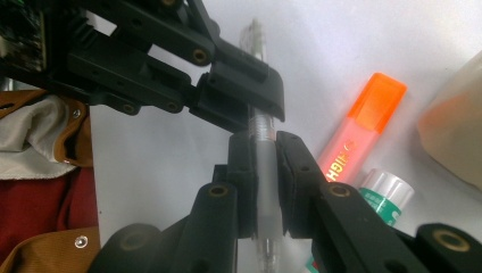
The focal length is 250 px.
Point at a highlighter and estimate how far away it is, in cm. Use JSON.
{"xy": [358, 131], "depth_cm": 15.5}
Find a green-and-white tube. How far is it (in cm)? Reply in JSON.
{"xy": [387, 192], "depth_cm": 13.3}
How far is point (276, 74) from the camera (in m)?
0.105
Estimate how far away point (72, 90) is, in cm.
10.8
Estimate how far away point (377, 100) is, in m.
0.159
